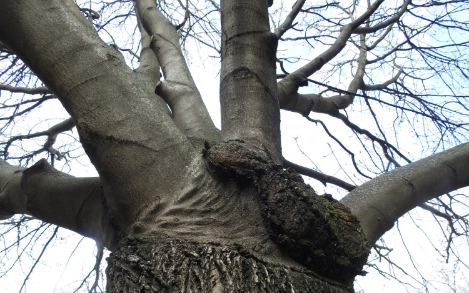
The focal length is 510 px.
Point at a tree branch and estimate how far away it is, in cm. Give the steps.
Position in the image: (49, 135)
Opposite edges: (4, 150), (74, 126)
Size in the image = √((74 - 4)² + (150 - 126)²) = 74 px
Actual size ≈ 44.1 cm
Distance from the camera = focal length · actual size / size in the image = 510 · 44.1 / 74 = 303.9 cm
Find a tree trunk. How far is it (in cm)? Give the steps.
Position in the image: (241, 234)
Opposite edges: (119, 243), (359, 227)
Size in the image = √((359 - 119)² + (243 - 227)²) = 241 px
Actual size ≈ 66.9 cm
Distance from the camera = focal length · actual size / size in the image = 510 · 66.9 / 241 = 141.6 cm
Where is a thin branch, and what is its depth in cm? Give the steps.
Position in the image: (318, 175)
Opposite edges: (283, 162), (353, 188)
Size in the image = √((353 - 283)² + (188 - 162)²) = 75 px
Actual size ≈ 38.4 cm
Distance from the camera = focal length · actual size / size in the image = 510 · 38.4 / 75 = 261.1 cm
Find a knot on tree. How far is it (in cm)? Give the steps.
Position in the image: (297, 213)
Opposite edges: (219, 144), (364, 273)
Size in the image = √((364 - 219)² + (273 - 144)²) = 194 px
Actual size ≈ 55.5 cm
Distance from the camera = focal length · actual size / size in the image = 510 · 55.5 / 194 = 145.9 cm
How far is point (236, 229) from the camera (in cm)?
141.7
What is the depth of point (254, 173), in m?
1.51
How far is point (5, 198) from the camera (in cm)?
198.4
